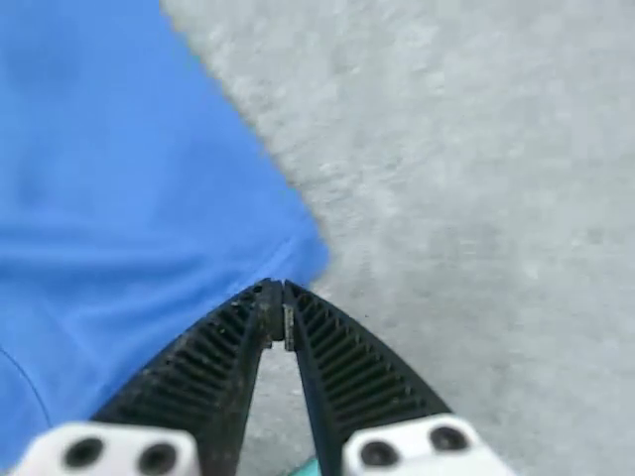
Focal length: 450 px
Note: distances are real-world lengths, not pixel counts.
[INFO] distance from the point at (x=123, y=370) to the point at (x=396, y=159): 15.5 centimetres
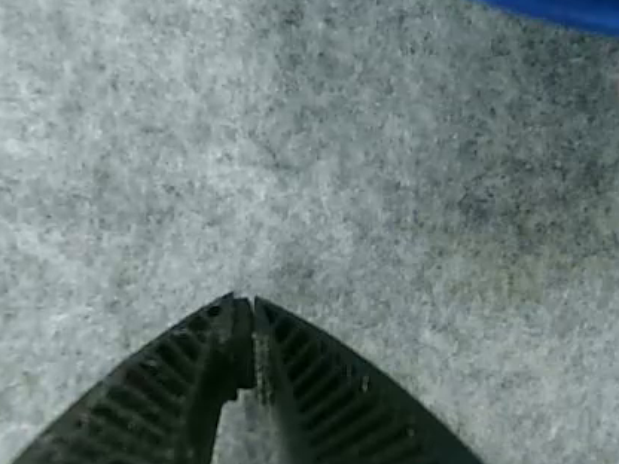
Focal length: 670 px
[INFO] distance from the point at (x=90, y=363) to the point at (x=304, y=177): 5.7 centimetres
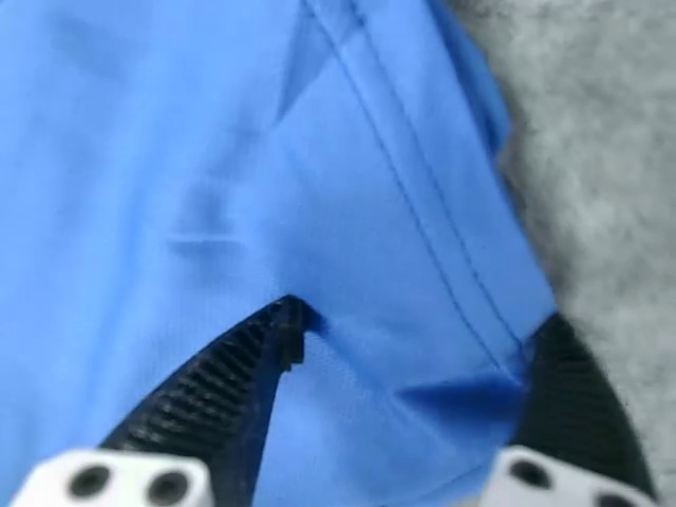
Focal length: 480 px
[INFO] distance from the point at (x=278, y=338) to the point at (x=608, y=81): 9.1 centimetres
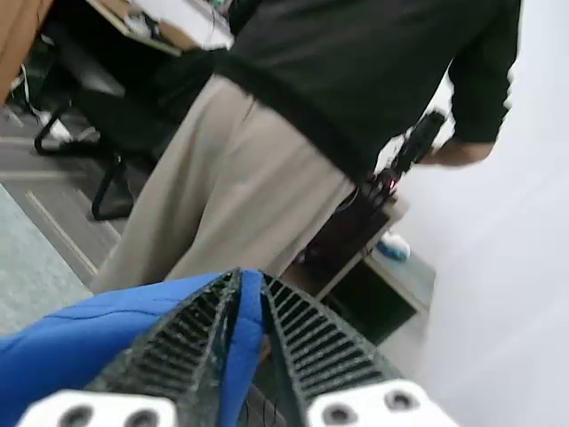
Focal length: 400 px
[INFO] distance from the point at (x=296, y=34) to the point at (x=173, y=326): 55.8 centimetres
